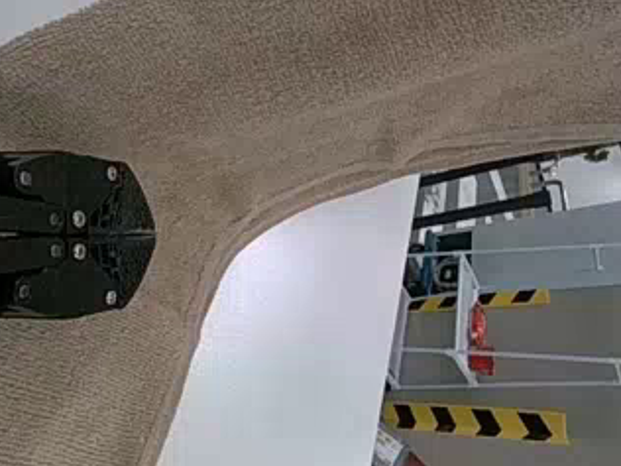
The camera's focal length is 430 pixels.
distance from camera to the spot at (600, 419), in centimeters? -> Estimated at 167.1 centimeters.
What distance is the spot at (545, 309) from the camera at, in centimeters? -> Its depth is about 208.4 centimeters.
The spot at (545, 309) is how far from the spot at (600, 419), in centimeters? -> Approximately 54.3 centimeters.
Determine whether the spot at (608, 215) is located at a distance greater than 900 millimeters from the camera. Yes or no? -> yes
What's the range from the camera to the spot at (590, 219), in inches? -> It's roughly 90.8 inches from the lens.
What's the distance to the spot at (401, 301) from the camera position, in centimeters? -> Depth: 239.6 centimeters.
